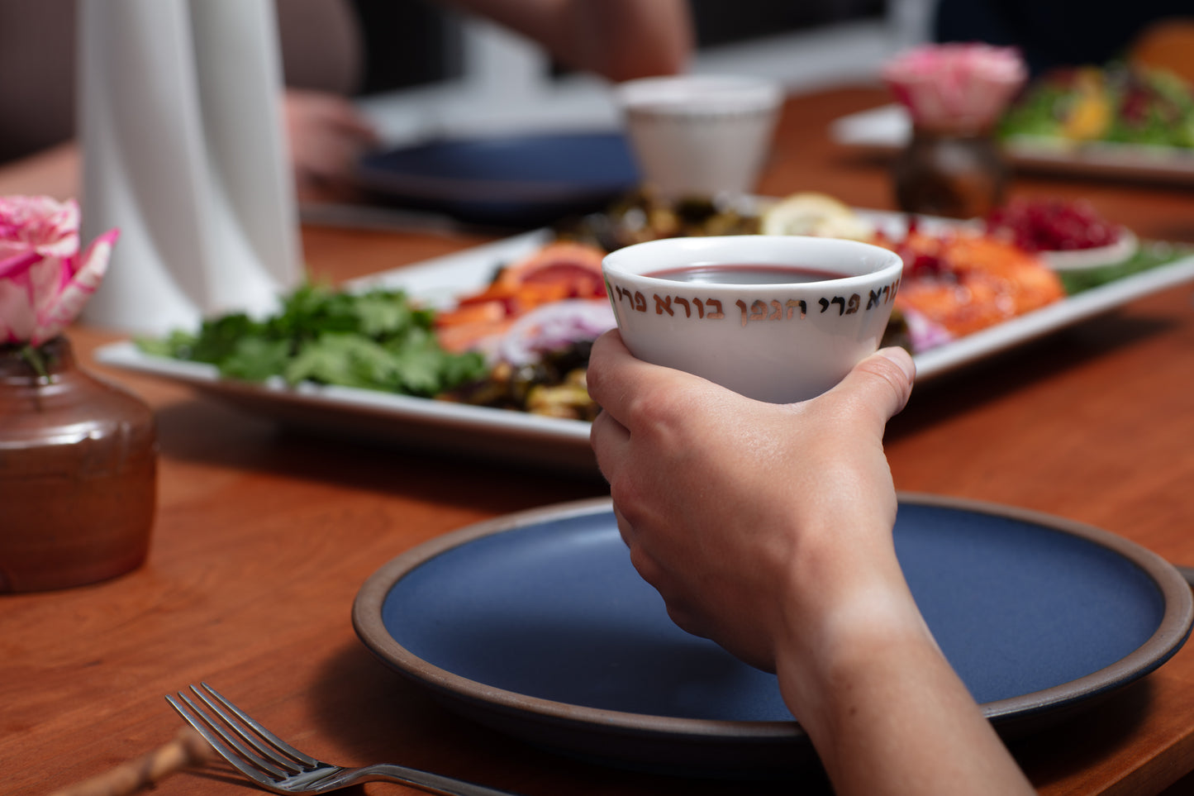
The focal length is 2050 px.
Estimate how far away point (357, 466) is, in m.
0.84
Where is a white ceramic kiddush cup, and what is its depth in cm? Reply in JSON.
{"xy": [756, 315], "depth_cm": 57.0}
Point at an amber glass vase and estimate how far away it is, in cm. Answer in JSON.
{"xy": [950, 173], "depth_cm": 124.8}
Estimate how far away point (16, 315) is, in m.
0.68
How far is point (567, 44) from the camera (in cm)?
160.0
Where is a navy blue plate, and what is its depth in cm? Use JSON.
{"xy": [505, 176], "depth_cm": 140.8}
